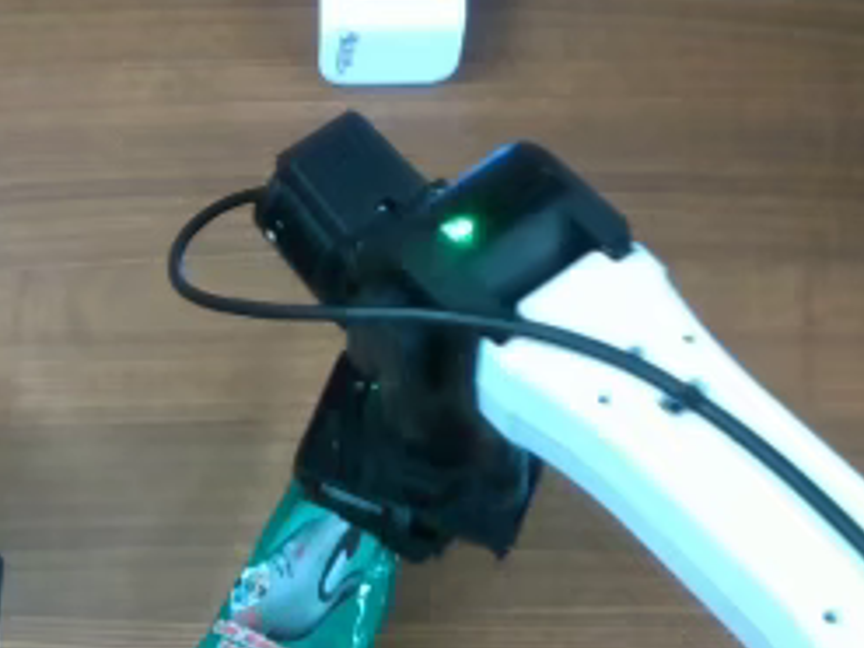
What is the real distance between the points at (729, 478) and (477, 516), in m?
0.22
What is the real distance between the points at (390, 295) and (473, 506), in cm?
17.8
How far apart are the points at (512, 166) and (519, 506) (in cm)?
19.1
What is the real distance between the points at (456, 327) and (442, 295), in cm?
1.2
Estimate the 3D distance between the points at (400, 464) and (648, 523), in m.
0.17
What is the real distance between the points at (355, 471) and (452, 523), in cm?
4.7
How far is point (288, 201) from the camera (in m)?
0.62
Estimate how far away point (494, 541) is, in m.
0.68
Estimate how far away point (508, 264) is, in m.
0.51
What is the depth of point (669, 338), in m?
0.49
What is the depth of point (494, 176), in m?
0.53
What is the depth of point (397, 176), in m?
0.60
